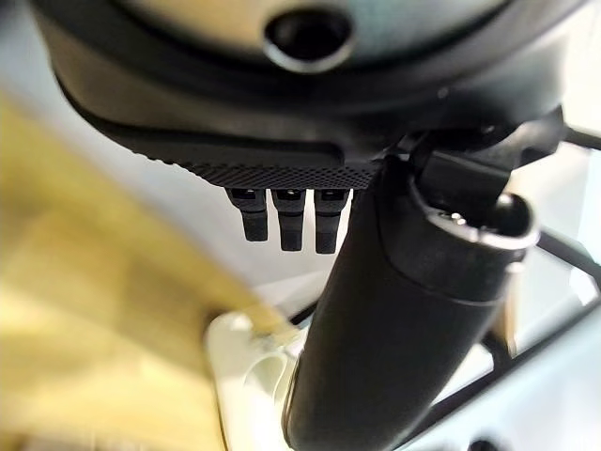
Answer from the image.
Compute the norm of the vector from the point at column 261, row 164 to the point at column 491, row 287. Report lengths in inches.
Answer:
2.2 inches
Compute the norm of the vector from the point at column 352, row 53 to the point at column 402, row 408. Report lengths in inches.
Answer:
3.2 inches
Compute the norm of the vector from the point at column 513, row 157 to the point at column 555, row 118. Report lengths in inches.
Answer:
0.6 inches
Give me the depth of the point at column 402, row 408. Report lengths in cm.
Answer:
7.6 centimeters
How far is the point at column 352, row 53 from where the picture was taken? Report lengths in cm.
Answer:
4.3 centimeters
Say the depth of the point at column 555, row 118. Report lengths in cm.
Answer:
6.0 centimeters
